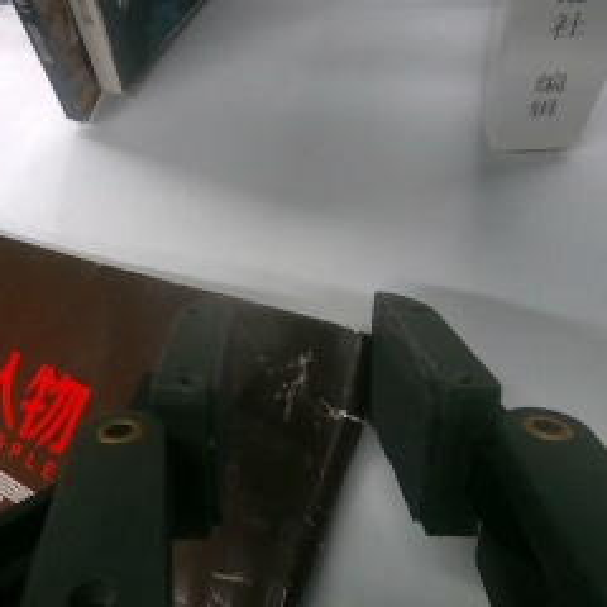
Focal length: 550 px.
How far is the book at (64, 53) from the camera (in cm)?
14.6
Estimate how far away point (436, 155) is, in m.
0.123
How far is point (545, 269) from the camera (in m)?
0.105
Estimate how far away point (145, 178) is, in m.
0.154
